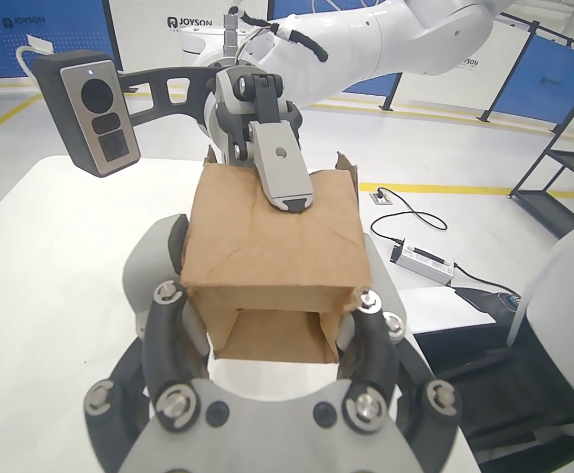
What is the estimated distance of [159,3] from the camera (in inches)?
78.57

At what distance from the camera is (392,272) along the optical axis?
1.223 m

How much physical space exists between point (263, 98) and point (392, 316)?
0.385 ft

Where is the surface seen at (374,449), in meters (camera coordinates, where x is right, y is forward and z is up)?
(0.019, 0.052, -0.045)

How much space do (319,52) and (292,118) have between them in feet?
0.315

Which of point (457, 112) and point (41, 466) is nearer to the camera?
point (41, 466)

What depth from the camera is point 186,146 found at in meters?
1.803

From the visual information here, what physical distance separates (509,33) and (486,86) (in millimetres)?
586

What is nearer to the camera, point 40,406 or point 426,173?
point 40,406

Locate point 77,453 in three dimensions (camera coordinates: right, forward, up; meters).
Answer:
(-0.174, 0.181, -0.181)

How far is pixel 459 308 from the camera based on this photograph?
26.48 inches

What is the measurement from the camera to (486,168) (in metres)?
2.194

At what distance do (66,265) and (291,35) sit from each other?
14.43 inches

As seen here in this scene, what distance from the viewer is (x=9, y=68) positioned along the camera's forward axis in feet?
6.756

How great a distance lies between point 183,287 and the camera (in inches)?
3.52

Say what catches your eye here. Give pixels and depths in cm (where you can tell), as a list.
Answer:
- black rack (569, 166)
- socket (383, 200): 165.9 cm
- power brick (423, 263): 119.5 cm

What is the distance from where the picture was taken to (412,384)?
74 mm

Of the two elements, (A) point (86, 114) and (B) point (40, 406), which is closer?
(A) point (86, 114)
